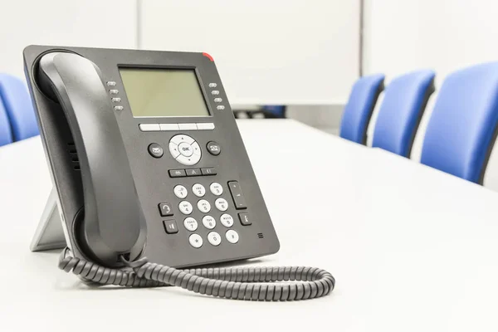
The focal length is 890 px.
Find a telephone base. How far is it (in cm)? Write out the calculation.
Position in the image: (49, 227)
Endpoints: (46, 249), (55, 189)
Span in pixels = √((55 - 46)² + (249 - 189)²) = 61 px
Real span ≈ 5.8 cm
Depth = focal length · real span / span in pixels = 890 · 5.8 / 61 = 84.6 cm
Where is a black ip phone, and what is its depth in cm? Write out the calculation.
Position in the image: (153, 175)
Endpoints: (34, 46), (266, 300)
Span in pixels = √((266 - 34)² + (300 - 46)²) = 344 px
Real span ≈ 31.3 cm
Depth = focal length · real span / span in pixels = 890 · 31.3 / 344 = 81.0 cm
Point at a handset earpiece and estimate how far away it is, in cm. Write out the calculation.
Position in the image: (96, 159)
Endpoints: (66, 53), (121, 266)
Span in pixels = √((121 - 66)² + (266 - 53)²) = 220 px
Real span ≈ 18.9 cm
Depth = focal length · real span / span in pixels = 890 · 18.9 / 220 = 76.5 cm
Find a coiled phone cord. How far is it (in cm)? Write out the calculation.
Position in the image: (211, 278)
Endpoints: (59, 266), (333, 288)
Span in pixels = √((333 - 59)² + (288 - 266)²) = 275 px
Real span ≈ 23.3 cm
Depth = focal length · real span / span in pixels = 890 · 23.3 / 275 = 75.4 cm
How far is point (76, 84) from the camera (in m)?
0.782
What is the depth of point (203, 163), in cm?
86.8
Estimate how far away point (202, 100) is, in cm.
91.5
